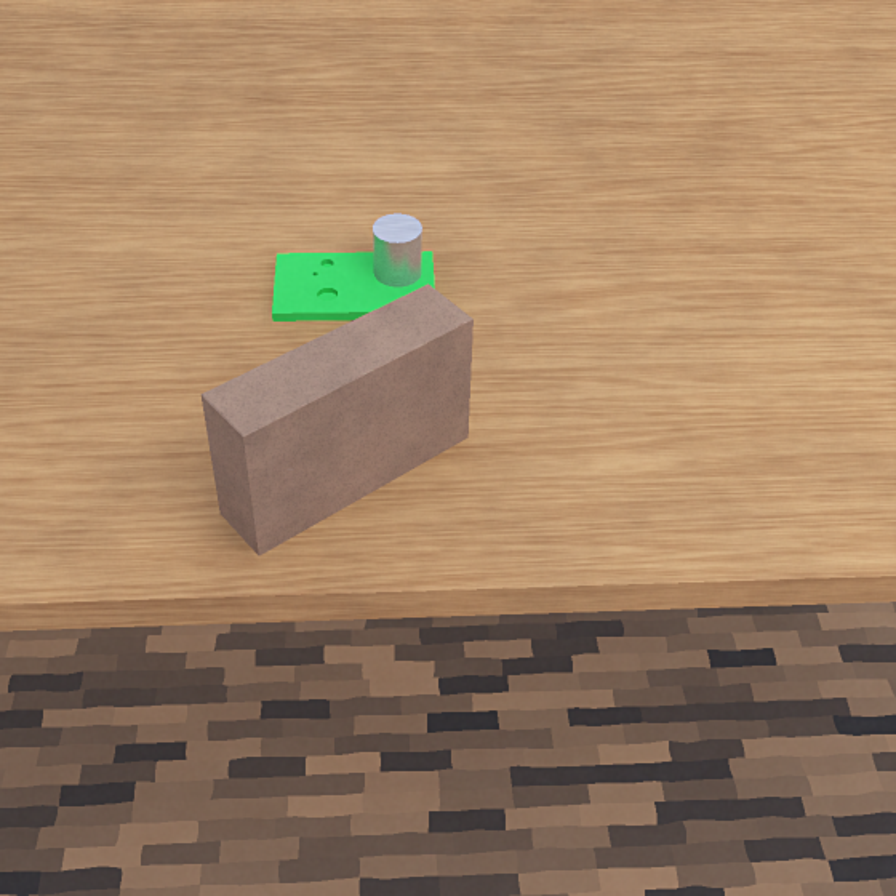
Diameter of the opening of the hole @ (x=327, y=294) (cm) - 1.5 centimeters
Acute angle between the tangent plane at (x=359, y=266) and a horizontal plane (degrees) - 0°
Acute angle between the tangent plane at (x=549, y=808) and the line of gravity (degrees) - 90°
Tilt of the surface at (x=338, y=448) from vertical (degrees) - 0°
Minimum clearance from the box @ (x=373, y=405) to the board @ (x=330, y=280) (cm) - 9.0 centimeters
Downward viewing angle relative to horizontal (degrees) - 45°
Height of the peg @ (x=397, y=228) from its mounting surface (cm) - 4.1 centimeters
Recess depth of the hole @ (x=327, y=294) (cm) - 0.4 centimeters
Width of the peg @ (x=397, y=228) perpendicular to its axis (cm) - 3.6 centimeters
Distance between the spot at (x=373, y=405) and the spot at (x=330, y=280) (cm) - 22.1 centimeters
